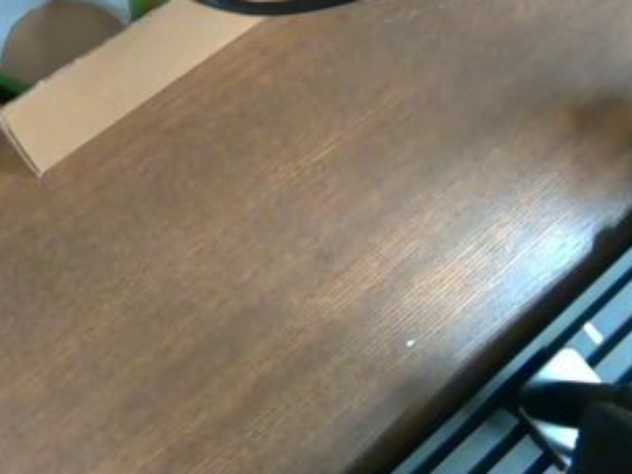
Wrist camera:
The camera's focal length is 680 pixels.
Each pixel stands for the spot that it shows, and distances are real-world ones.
As the crow flies, the spot at pixel (x=55, y=358) to the spot at pixel (x=34, y=61) is 17 cm.
Comparing how far the spot at pixel (x=254, y=94) and the spot at pixel (x=61, y=454) are from the camera, the farther is the spot at pixel (x=254, y=94).
The front-to-back separation from the spot at pixel (x=55, y=358) back to the spot at pixel (x=568, y=154) is 8 cm.
